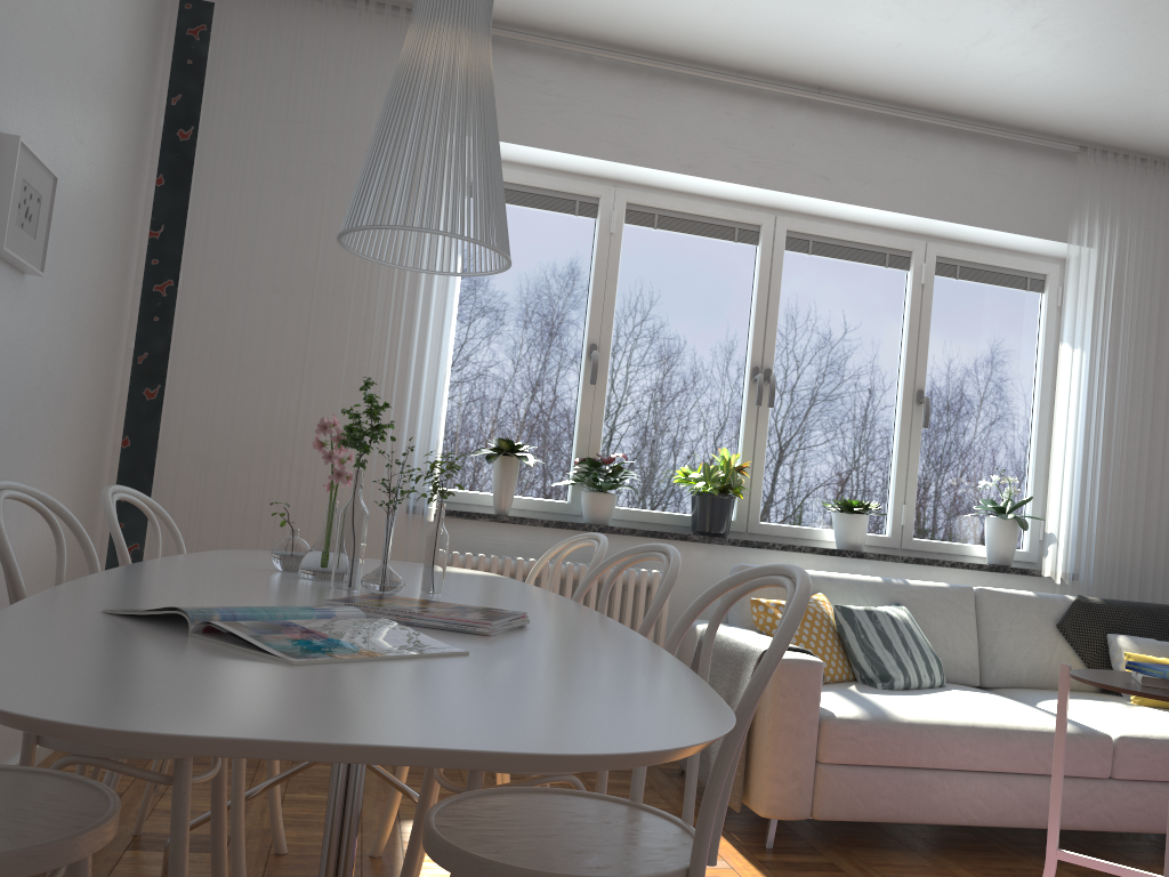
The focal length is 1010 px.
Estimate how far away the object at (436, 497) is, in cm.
209.3
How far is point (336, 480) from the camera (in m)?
2.094
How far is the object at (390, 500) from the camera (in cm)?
194.2
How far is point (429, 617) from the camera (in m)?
1.586
